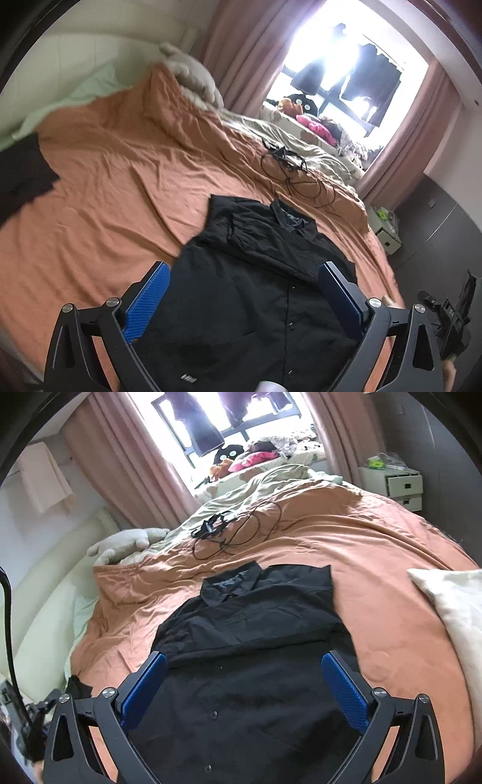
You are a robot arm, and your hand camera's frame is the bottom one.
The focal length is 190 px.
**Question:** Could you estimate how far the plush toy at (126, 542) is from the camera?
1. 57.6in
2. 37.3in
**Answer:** 2

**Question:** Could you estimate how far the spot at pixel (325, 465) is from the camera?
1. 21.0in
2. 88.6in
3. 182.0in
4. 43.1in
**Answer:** 4

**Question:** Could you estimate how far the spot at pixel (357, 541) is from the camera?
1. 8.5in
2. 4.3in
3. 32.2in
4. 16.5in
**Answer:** 4

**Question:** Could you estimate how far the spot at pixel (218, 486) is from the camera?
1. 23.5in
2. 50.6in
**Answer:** 2

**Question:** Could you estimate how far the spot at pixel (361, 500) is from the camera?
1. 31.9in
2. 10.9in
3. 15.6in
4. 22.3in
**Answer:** 4

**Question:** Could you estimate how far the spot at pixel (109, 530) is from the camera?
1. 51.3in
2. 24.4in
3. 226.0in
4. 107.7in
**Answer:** 1

